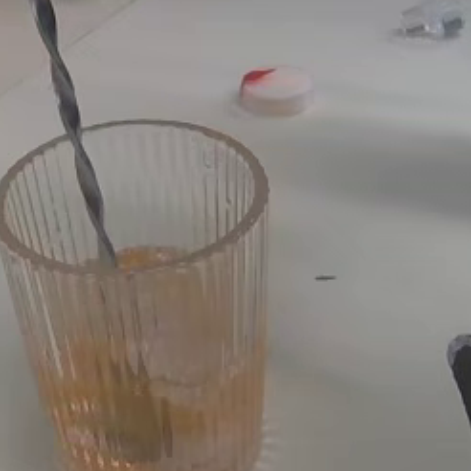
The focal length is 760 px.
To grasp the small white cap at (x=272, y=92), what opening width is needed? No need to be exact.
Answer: 4 cm.
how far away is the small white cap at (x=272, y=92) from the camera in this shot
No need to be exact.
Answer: 39 cm.
